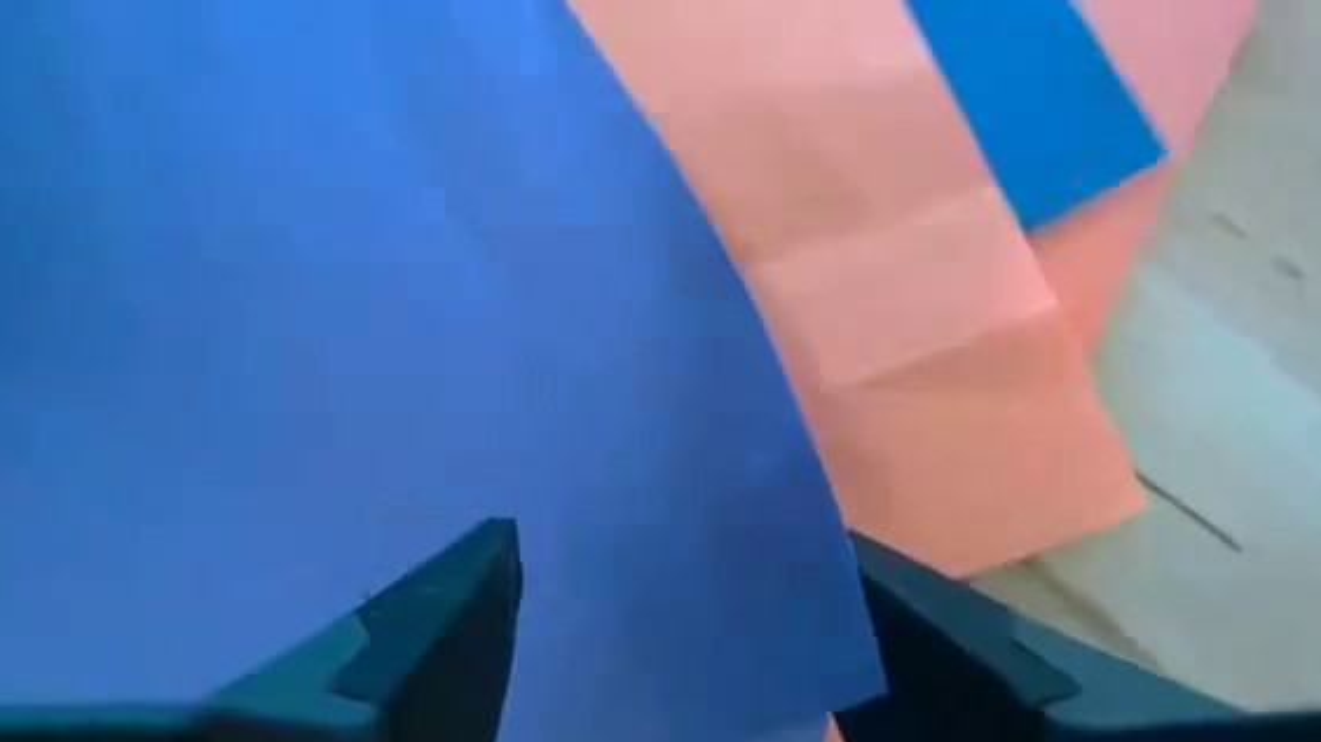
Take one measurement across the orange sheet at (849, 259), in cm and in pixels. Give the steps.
True size ≈ 3.8 cm
Opposite edges: (759, 308), (992, 183)
Size in the image = √((992 - 759)² + (308 - 183)²) = 264 px
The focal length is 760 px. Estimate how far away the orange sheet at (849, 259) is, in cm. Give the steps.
Depth = focal length · true size / size in the image = 760 · 3.8 / 264 = 10.9 cm
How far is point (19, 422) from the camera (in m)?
0.173
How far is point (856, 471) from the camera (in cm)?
11.6
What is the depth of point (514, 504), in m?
0.132
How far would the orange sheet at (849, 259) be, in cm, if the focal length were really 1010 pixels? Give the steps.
Depth = focal length · true size / size in the image = 1010 · 3.8 / 264 = 14.5 cm
